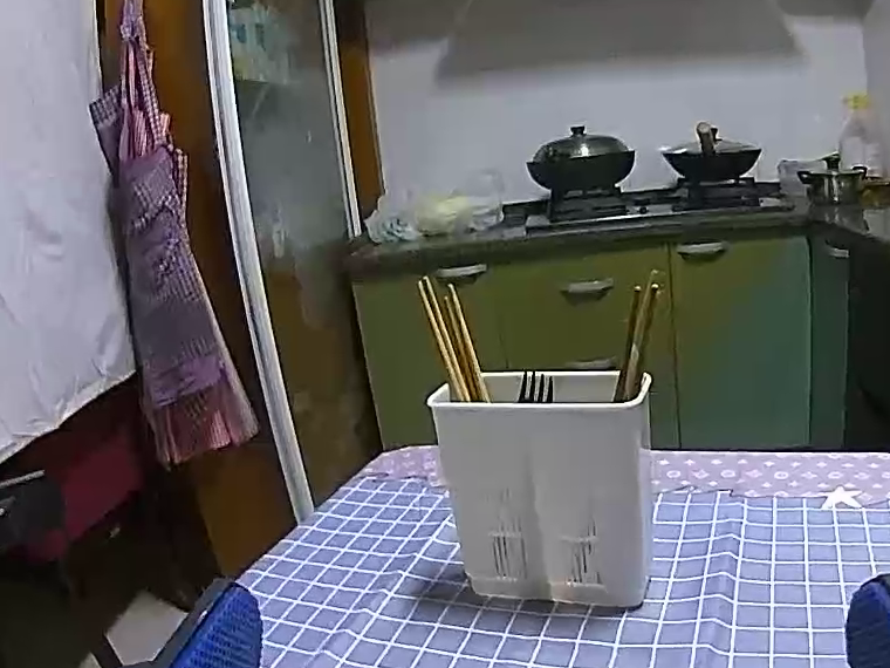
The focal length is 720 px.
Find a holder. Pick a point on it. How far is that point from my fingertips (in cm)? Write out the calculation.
Where the fingertips would meet: at (551, 590), depth ≈ 12.9 cm
Holder: at (546, 491), depth ≈ 47.9 cm
Forward = object depth - fingertip depth = 47.9 - 12.9 = 35.0 cm
Right of the fingertips ≈ -0.1 cm
Down from the fingertips ≈ 3.0 cm
Distance = √(forward² + right² + down²) = √(35.0² + (-0.1)² + 3.0²) = 35.1 cm
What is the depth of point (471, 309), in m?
1.966
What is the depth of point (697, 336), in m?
1.984
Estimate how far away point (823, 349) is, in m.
1.878
